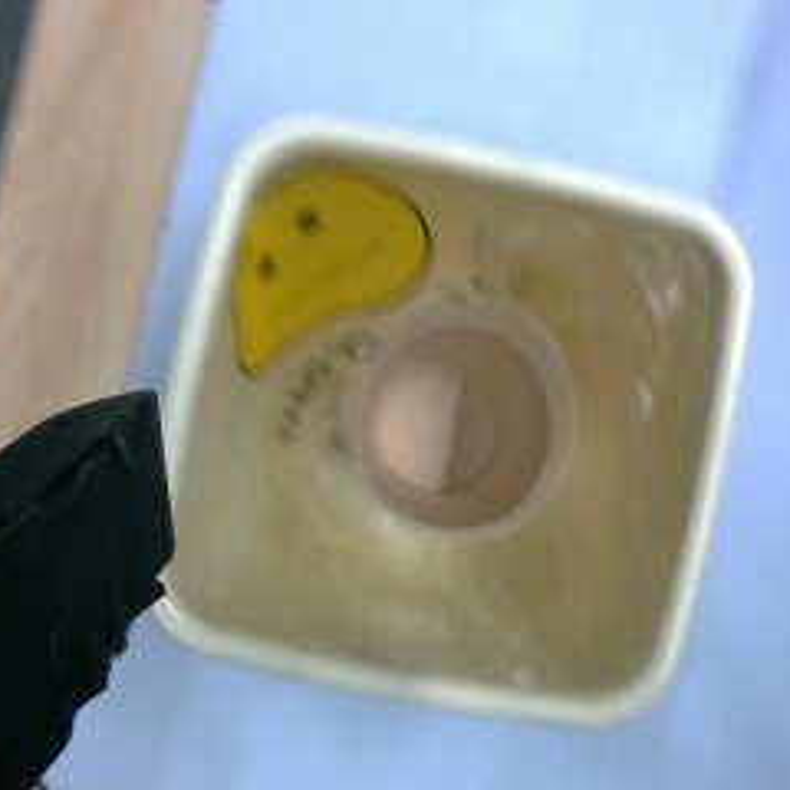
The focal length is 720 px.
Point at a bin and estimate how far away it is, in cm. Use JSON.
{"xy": [679, 544], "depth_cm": 20.9}
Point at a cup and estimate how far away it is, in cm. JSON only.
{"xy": [455, 432], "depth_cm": 34.1}
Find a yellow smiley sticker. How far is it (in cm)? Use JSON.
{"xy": [324, 261], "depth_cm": 24.7}
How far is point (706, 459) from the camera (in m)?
0.205
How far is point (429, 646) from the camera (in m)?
0.224
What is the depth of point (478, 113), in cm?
35.5
